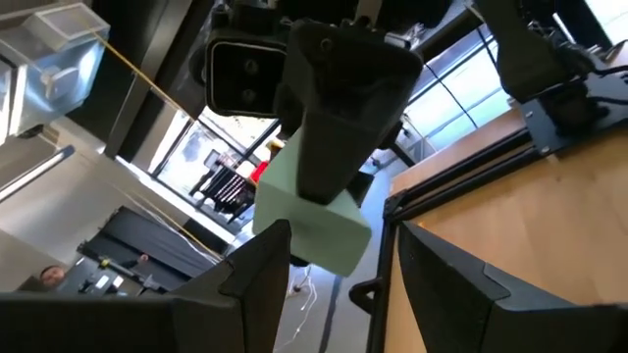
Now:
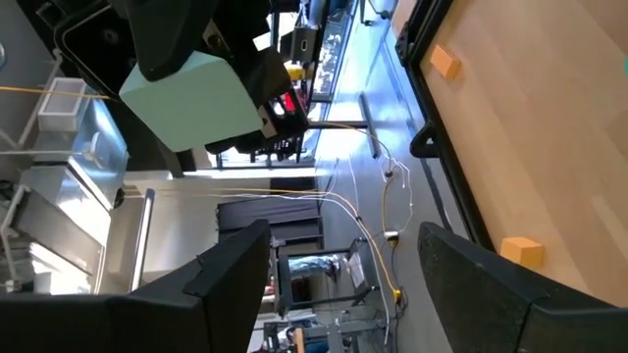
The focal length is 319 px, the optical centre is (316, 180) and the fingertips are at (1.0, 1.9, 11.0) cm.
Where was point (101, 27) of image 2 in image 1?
[250, 56]
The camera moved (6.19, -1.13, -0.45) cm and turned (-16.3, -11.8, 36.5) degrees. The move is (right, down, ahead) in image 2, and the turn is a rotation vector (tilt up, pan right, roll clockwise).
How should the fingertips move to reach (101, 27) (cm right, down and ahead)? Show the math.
In image 1: (250, 56)
Lens distortion: small
With the camera's turn undone = (250, 56) rotated by (16.3, 11.8, -36.5) degrees = (213, 5)
Shift in x = 213 − 101 = 112 px
Pixels from centre = 213 − 316 = -103 px
Depth = (focal length × move right − pixels from centre × move ahead) / shift = (319 × 6.19 − (-103) × (-0.45)) / 112 = (1974.61 − 46.35) / 112 = 1928.26 / 112 = 17.2 cm
Right of the camera ≈ -11.8 cm
Down from the camera ≈ -8.3 cm
Offset = (right, down, depth) − fingertips = (-11.8, -8.3, 17.2) − (1.0, 1.9, 11.0) = (-12.8, -10.2, 6.2) cm
Between the fingers? no
